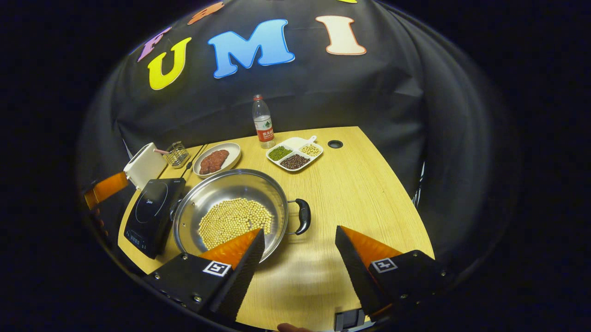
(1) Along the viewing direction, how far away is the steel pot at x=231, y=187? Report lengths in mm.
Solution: 363
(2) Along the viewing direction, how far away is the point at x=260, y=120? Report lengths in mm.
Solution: 478
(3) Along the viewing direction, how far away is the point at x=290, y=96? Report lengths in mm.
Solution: 533
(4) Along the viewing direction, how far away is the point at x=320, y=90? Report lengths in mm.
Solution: 508
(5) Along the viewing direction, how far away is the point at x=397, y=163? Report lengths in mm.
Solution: 610
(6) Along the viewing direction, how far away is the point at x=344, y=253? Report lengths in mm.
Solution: 108
